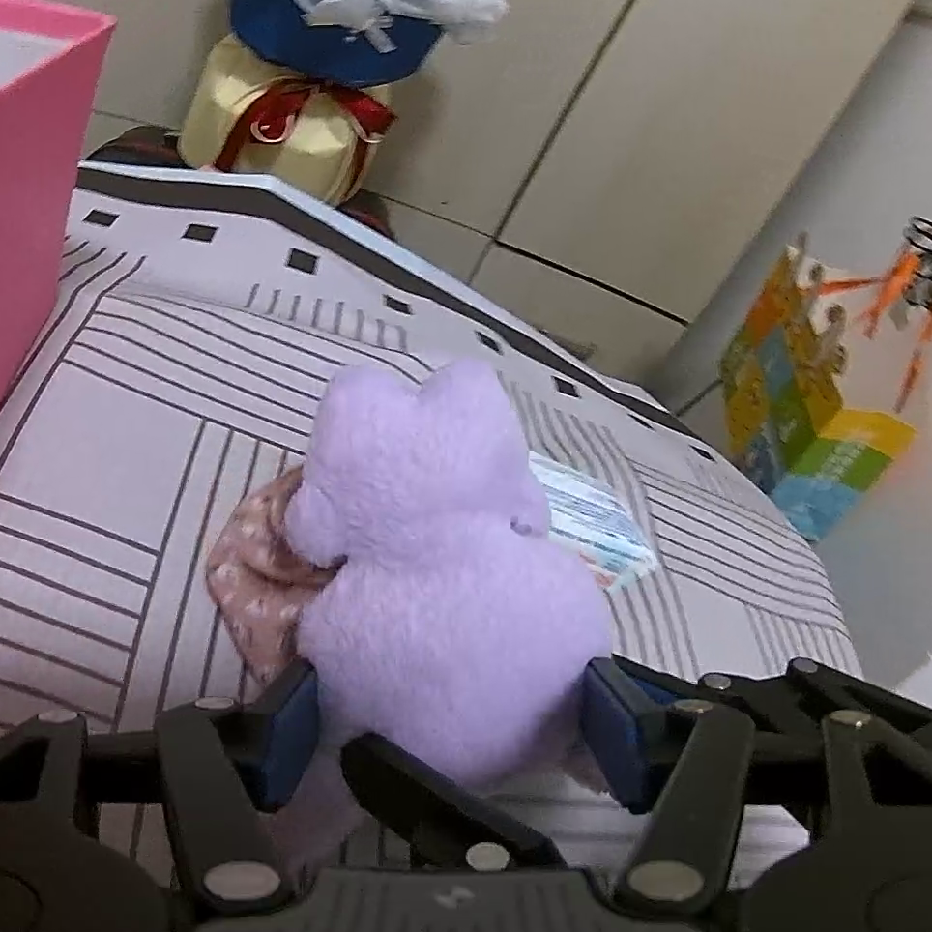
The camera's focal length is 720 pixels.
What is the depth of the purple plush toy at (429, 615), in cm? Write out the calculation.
True size ≈ 6.8 cm
Edges: (304, 610), (610, 624)
Apparent size = sqrt((610 - 304)^2 + (624 - 610)^2) = 306 px
Depth = focal length * true size / apparent size = 720 * 6.8 / 306 = 16.0 cm
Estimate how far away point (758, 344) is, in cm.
74.6
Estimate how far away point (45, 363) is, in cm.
21.5
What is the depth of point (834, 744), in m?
0.084
